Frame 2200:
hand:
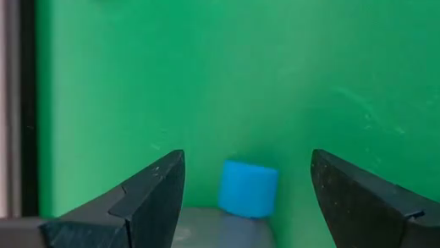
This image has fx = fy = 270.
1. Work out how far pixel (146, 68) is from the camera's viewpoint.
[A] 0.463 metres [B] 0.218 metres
[B]
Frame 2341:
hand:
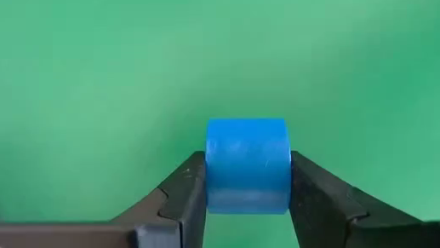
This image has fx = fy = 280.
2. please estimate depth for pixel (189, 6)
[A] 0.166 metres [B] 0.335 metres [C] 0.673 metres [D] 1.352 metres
[A]
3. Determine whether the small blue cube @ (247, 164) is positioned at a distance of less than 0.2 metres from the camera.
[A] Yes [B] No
[A]
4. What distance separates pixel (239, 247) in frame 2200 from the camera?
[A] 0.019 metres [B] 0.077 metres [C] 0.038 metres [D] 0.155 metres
[D]
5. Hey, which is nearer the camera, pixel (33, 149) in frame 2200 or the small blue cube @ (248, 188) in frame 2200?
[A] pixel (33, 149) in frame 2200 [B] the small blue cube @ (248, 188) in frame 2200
[B]
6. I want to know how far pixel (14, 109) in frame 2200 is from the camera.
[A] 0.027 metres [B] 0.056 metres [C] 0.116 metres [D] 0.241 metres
[D]
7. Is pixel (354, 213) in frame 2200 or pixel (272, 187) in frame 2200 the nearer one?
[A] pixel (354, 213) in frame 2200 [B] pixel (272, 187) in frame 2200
[A]
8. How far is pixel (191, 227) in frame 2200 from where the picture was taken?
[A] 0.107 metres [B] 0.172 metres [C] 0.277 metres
[B]
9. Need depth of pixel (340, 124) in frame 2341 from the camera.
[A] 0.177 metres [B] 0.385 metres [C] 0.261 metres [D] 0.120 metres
[A]
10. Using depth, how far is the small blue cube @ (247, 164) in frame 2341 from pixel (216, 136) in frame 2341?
0.015 metres
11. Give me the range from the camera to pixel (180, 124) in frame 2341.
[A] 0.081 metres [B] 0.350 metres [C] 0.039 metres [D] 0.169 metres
[D]
